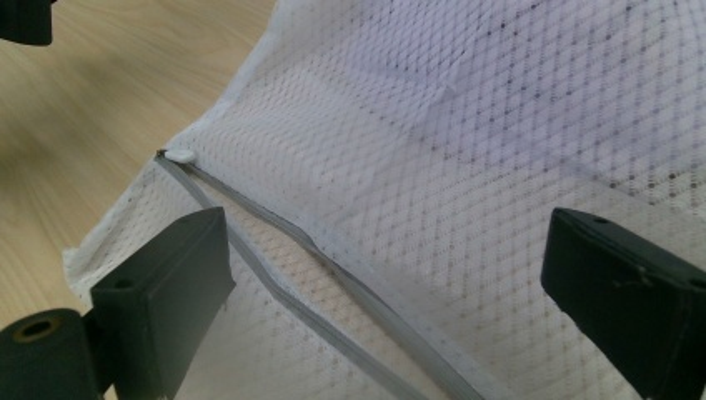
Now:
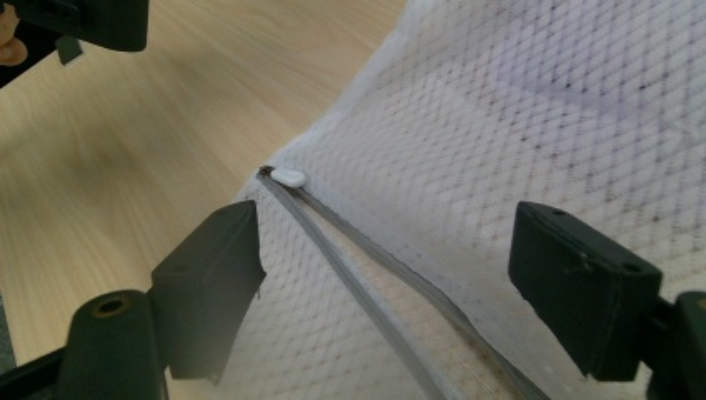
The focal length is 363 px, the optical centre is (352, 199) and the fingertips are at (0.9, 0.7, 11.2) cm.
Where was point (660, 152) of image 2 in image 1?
[431, 101]
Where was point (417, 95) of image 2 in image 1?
[287, 83]
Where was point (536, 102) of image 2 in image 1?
[376, 81]
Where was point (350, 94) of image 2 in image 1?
[234, 86]
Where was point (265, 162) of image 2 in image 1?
[162, 146]
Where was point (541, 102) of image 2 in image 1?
[379, 80]
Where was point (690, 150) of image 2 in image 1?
[454, 100]
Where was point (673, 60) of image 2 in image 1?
[457, 41]
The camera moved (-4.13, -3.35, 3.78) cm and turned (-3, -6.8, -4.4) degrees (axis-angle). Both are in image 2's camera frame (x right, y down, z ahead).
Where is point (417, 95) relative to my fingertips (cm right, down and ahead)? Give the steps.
Same point in image 1: (287, 83)
Lens distortion: small
With the camera's turn undone = (287, 83) rotated by (3, 6.8, 4.4) degrees = (340, 60)
Shift in x = 340 − 417 = -77 px
Pixels from centre = 340 − 352 = -12 px
Depth = (focal length × move right − pixels from centre × move ahead) / shift = (363 × (-4.13) − (-12) × 3.78) / (-77) = (-1499.19 − (-45.36)) / (-77) = -1453.83 / (-77) = 18.9 cm
Right of the camera = (x − centre x) × depth / focal length = (417 − 352) × 18.9 / 363 = 3.4 cm
Down from the camera = (y − centre y) × depth / focal length = (95 − 199) × 18.9 / 363 = -5.4 cm
Offset = (right, down, depth) − fingertips = (3.4, -5.4, 18.9) − (0.9, 0.7, 11.2) = (2.5, -6.1, 7.7) cm
Is that point where the fingertips would close? no
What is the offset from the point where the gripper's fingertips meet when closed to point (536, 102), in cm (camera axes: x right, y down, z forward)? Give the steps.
Same point in image 1: (376, 81)
Lens distortion: small
With the camera's turn undone = (376, 81) rotated by (3, 6.8, 4.4) degrees = (431, 61)
Shift in x = 431 − 536 = -105 px
Pixels from centre = 431 − 352 = 79 px
Depth = (focal length × move right − pixels from centre × move ahead) / shift = (363 × (-4.13) − 79 × 3.78) / (-105) = (-1499.19 − 298.62) / (-105) = -1797.81 / (-105) = 17.1 cm
Right of the camera = (x − centre x) × depth / focal length = (536 − 352) × 17.1 / 363 = 8.7 cm
Down from the camera = (y − centre y) × depth / focal length = (102 − 199) × 17.1 / 363 = -4.6 cm
Offset = (right, down, depth) − fingertips = (8.7, -4.6, 17.1) − (0.9, 0.7, 11.2) = (7.8, -5.3, 5.9) cm
Is that point where the fingertips would close? no
